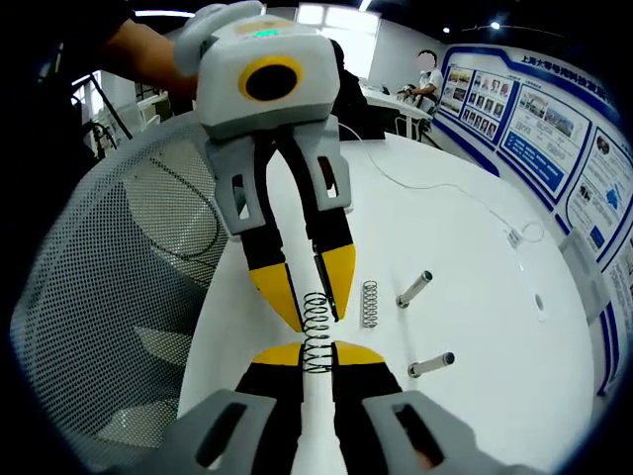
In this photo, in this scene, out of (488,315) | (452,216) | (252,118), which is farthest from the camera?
(452,216)

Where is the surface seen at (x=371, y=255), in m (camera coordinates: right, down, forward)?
(0.067, 0.014, 0.267)

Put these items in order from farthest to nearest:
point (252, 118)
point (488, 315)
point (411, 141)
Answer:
1. point (411, 141)
2. point (488, 315)
3. point (252, 118)

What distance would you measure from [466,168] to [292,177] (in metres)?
0.70

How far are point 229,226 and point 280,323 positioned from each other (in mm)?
121

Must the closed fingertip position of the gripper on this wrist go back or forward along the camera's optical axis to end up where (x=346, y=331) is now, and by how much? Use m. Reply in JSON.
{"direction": "forward", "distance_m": 0.070}

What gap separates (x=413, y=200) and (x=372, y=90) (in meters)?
3.07

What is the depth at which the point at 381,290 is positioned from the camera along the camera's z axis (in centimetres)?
23.3

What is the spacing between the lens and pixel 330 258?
119mm

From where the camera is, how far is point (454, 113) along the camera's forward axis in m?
2.61

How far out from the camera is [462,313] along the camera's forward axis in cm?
22.1

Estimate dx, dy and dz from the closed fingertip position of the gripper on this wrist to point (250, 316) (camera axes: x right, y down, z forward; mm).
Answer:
(-73, 9, 67)

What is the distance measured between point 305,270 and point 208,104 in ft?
0.64

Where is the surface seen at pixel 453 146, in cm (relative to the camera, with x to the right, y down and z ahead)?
(233.8, -171.6, 281.6)

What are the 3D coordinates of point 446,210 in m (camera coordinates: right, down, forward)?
(0.267, -0.073, 0.379)

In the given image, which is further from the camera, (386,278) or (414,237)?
(414,237)

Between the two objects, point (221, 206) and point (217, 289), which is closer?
point (221, 206)

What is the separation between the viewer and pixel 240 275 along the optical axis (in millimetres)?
221

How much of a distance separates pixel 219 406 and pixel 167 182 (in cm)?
26.3

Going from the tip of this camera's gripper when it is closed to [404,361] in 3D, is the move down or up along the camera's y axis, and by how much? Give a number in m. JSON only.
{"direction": "down", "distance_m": 0.058}

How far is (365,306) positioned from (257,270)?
0.14 metres

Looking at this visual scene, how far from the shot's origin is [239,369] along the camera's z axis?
0.15 meters

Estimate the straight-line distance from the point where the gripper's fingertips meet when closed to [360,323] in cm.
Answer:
8.9

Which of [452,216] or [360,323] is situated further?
[452,216]

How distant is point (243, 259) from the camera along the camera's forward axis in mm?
235

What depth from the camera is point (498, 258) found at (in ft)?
1.01

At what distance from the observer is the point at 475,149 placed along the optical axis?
224.7 cm
